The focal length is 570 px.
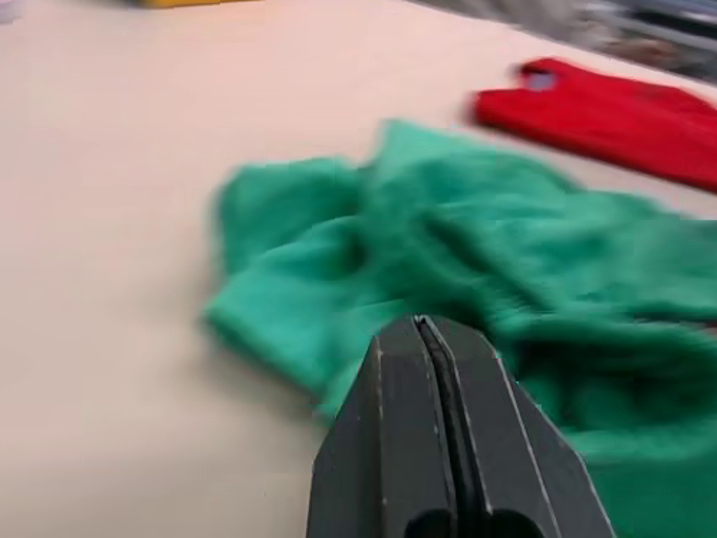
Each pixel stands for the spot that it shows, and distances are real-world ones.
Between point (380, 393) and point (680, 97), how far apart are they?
0.617m

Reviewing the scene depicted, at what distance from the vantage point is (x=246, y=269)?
18.1 centimetres

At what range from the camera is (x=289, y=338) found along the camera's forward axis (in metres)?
0.167

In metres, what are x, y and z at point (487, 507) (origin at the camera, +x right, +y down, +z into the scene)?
(0.013, 0.024, 0.057)

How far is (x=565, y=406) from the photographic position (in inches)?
5.99

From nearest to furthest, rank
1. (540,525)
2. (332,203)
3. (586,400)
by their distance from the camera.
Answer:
(540,525)
(586,400)
(332,203)

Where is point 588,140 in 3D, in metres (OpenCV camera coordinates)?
(0.171, -0.095, 0.421)

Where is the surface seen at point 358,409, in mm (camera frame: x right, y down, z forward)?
(0, 17, 69)

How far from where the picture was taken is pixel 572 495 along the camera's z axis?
0.195 feet

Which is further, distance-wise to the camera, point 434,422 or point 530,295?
point 530,295

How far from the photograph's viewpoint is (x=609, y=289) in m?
0.187

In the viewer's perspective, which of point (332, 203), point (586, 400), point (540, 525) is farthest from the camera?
point (332, 203)

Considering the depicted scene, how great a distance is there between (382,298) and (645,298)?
0.087m

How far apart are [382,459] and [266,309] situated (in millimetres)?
116

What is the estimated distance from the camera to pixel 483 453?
62 millimetres

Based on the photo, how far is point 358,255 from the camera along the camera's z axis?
19.9 cm

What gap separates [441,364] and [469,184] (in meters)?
0.144

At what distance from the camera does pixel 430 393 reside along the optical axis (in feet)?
0.226

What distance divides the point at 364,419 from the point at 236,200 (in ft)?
0.489

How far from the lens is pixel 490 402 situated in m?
0.068

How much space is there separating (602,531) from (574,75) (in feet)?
1.952

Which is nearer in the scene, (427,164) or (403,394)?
(403,394)
